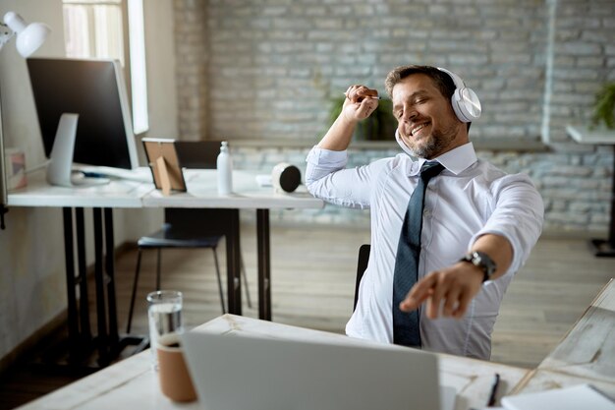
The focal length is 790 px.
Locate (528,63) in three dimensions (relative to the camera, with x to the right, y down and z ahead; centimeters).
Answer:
(163, -105, 584)

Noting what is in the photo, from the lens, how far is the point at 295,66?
607 centimetres

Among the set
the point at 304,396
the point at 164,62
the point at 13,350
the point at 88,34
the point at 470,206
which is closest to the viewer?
the point at 304,396

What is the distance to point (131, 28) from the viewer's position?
17.1 feet

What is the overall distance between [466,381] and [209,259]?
3819 millimetres

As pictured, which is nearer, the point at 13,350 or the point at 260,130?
the point at 13,350

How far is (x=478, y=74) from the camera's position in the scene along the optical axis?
5887 mm

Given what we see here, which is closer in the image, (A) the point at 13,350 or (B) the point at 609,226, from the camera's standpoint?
(A) the point at 13,350

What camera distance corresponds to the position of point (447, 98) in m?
2.11

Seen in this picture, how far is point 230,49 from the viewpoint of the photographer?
6102 millimetres

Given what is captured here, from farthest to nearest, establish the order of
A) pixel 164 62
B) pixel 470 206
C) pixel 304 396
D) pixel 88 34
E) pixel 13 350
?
pixel 164 62
pixel 88 34
pixel 13 350
pixel 470 206
pixel 304 396

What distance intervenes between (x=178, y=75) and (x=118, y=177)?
2425mm

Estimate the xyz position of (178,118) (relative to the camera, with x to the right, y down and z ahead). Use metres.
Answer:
(-0.98, -0.66, 5.99)

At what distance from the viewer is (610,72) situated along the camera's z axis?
5613 mm

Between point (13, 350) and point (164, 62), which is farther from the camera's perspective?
point (164, 62)

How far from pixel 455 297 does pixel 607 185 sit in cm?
488

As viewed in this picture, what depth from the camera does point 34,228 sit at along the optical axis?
3.69 metres

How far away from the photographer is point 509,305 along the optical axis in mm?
4285

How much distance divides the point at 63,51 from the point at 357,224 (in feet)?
9.04

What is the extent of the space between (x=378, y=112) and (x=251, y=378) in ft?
16.1

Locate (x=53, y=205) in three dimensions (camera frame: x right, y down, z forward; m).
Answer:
(-1.04, 0.00, 3.24)

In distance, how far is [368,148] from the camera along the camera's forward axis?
5.82 meters

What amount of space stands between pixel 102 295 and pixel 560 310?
237 cm
